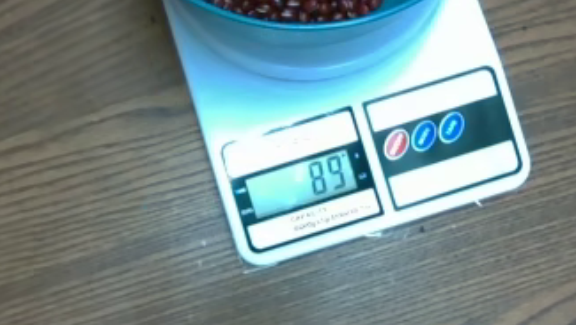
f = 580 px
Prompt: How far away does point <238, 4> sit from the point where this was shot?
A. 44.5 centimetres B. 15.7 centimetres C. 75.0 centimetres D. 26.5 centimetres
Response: D. 26.5 centimetres

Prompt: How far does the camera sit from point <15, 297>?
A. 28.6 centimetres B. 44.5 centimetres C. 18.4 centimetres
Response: A. 28.6 centimetres

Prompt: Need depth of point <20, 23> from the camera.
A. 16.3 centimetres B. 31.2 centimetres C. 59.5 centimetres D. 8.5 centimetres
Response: B. 31.2 centimetres

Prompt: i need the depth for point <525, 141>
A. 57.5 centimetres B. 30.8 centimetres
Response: B. 30.8 centimetres

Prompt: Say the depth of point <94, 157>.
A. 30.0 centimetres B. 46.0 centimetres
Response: A. 30.0 centimetres

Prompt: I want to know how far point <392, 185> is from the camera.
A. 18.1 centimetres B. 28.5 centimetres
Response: B. 28.5 centimetres

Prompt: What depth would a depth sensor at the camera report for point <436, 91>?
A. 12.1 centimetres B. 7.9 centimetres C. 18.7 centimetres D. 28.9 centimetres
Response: D. 28.9 centimetres

